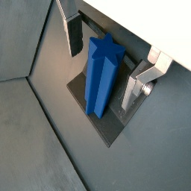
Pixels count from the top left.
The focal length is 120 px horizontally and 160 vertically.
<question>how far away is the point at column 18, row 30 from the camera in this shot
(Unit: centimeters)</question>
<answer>29.9</answer>
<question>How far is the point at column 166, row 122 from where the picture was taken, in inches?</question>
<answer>7.0</answer>
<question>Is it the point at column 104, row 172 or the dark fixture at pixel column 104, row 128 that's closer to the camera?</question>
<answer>dark fixture at pixel column 104, row 128</answer>
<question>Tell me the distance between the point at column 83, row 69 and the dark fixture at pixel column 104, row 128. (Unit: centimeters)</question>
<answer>10.3</answer>
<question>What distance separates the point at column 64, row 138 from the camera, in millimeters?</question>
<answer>300</answer>
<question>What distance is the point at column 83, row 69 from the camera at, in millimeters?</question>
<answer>243</answer>
